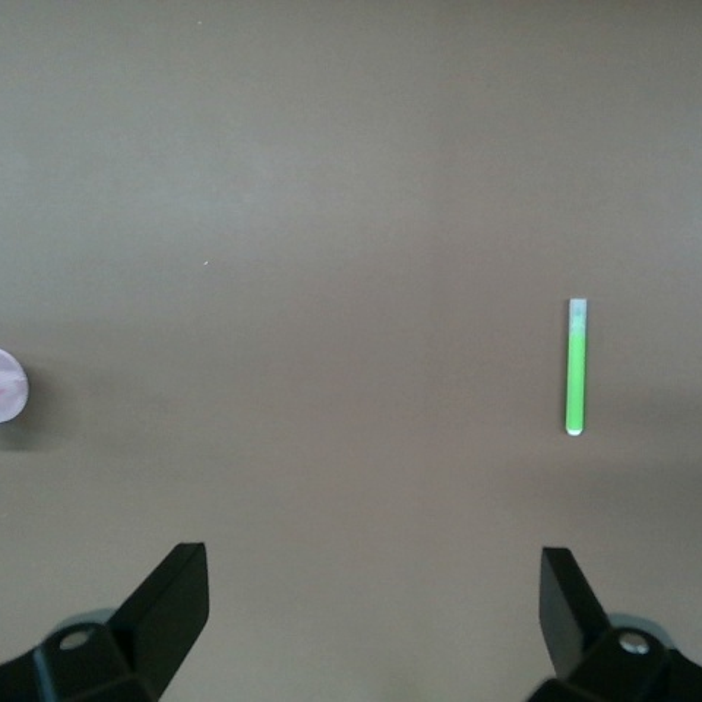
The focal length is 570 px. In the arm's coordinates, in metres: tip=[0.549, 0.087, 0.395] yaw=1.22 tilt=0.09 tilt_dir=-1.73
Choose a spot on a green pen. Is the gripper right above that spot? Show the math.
Green pen: at (576, 367)
Spot straight below the gripper: (437, 359)
Error right in the image ≈ 0.134 m
Error up in the image ≈ -0.008 m
Image right, in the arm's axes = (cos(yaw), sin(yaw)) = (cos(1.22), sin(1.22)) = (0.344, 0.939)
Image up, in the arm's axes = (-sin(yaw), cos(yaw)) = (-0.939, 0.344)
Move = error right · image right + error up · image up = 0.134 · (0.344, 0.939) + (-0.008) · (-0.939, 0.344) = (0.054, 0.123) m
New position = tip + move = (0.549, 0.087) + (0.054, 0.123) = (0.603, 0.210) m
Length of the move = √(0.054² + 0.123²) = 0.134 m
Lined up (within 0.02 m)? 0.134 ≥ 0.02, so no
